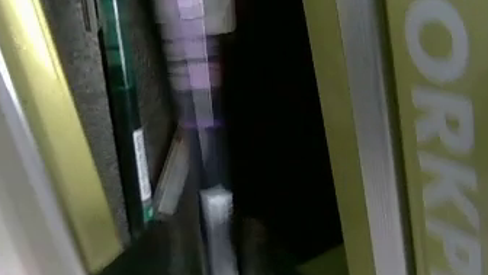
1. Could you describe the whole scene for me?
This is a blurry close-up looking into a dark gap between yellowish-green and silvery edges. Inside on the left is a dark green, shiny object with a white label, next to a blurred purple and white striped shape. Large pale letters run down the panel on the right.
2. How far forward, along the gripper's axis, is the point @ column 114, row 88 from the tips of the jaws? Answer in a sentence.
The along-axis distance from the fingertips to the point @ column 114, row 88 works out to 89 millimetres.
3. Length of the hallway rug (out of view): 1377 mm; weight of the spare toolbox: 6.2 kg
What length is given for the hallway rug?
1377 mm
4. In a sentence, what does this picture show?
It shows a blurry close-up view into a dark, narrow space with a few objects inside, framed by olive-yellow and silvery surfaces.
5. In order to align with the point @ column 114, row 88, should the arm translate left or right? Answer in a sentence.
To line up with the point @ column 114, row 88, the gripper must shift left.
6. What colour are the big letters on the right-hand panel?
Pale grey or off-white
